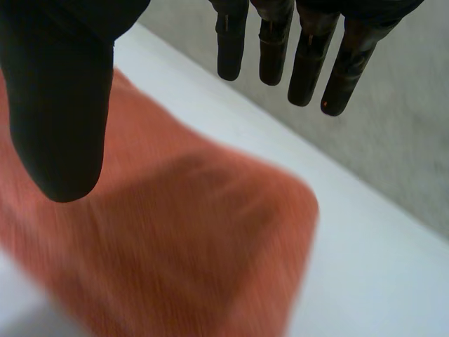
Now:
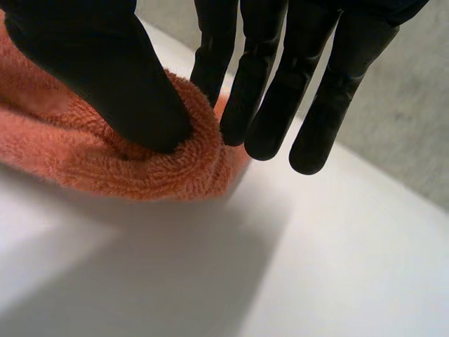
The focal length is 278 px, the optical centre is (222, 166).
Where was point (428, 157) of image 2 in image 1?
out of view
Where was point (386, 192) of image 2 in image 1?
[423, 241]
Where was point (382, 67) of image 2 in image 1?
[420, 113]
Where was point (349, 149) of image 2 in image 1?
[382, 191]
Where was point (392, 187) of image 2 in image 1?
[428, 235]
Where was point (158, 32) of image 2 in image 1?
[194, 63]
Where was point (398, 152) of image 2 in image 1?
[434, 197]
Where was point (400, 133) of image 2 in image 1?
[437, 178]
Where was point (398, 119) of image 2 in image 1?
[436, 164]
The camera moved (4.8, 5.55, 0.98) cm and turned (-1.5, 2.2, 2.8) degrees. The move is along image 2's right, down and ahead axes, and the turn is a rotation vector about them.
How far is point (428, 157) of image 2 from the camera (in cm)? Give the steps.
In image 1: out of view, so can't triangulate
Depth ≈ 52.5 cm
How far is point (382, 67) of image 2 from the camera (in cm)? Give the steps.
In image 1: (420, 113)
Lens distortion: small
Without the rotation = (420, 113) rotated by (1.5, -2.2, -2.8) degrees = (402, 98)
Disparity in y = 98 - 67 = 31 px
Pixels from centre = 98 - 166 = -68 px
Depth = (focal length · move down - pixels from centre · move ahead) / disparity = (278 · 5.55 - (-68) · 0.98) / 31 = (1542.9 - (-66.64)) / 31 = 1609.54 / 31 = 51.9 cm
